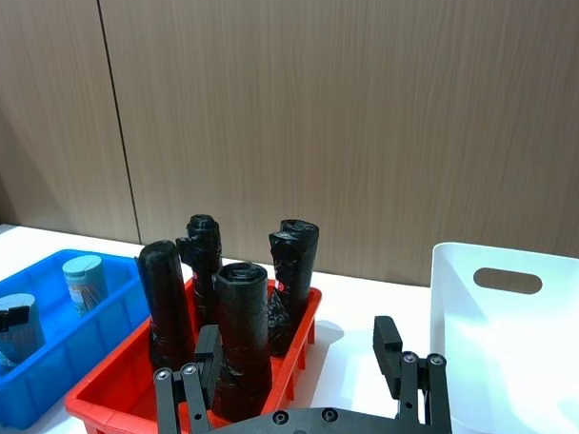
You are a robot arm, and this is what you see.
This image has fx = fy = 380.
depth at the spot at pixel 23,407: 36.3 cm
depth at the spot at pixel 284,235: 42.4 cm
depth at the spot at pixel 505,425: 37.7 cm
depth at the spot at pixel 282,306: 44.5 cm
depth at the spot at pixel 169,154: 67.2 cm
